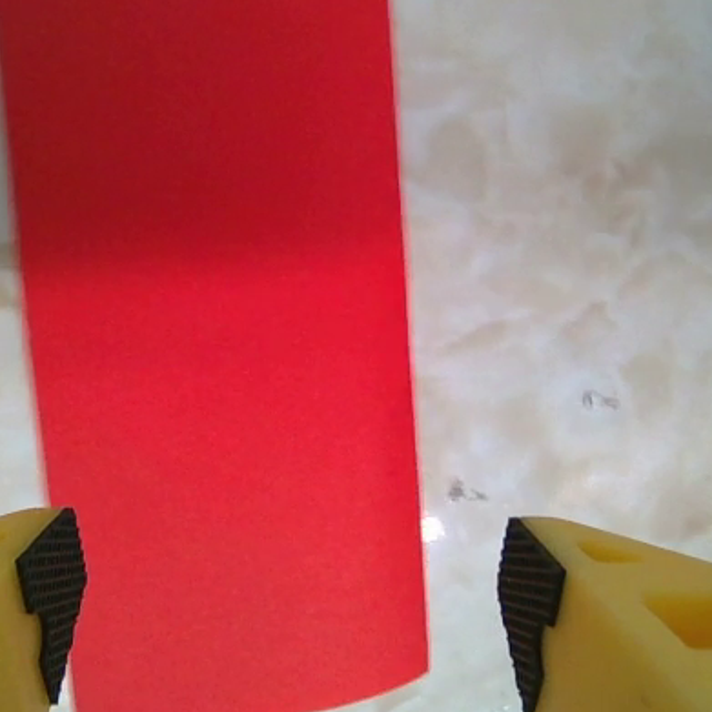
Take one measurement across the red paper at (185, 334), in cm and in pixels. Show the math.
Physical size ≈ 9.9 cm
Edge pixels: (30, 344), (404, 321)
Apparent size = √((404 − 30)² + (344 − 321)²) = 375 px
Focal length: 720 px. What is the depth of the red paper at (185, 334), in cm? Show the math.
Distance = focal length × physical size ÷ apparent size = 720 × 9.9 ÷ 375 = 19.0 cm
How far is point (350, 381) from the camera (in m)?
0.197
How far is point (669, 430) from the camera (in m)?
0.236
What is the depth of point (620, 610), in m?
0.065
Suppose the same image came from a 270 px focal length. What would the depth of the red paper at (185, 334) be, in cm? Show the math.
Distance = focal length × physical size ÷ apparent size = 270 × 9.9 ÷ 375 = 7.1 cm
